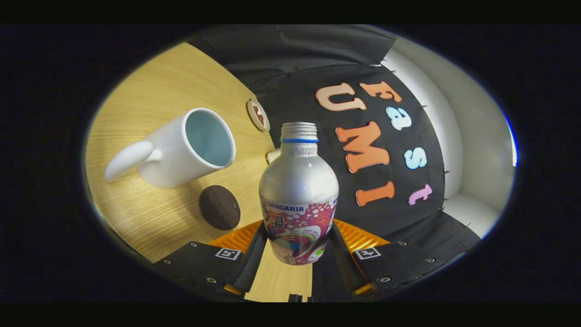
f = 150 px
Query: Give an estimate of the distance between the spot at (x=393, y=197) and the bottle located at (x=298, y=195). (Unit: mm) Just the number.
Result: 954
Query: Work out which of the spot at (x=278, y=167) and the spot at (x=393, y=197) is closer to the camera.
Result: spot at (x=278, y=167)
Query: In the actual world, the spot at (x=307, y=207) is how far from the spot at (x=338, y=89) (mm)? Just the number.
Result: 1003
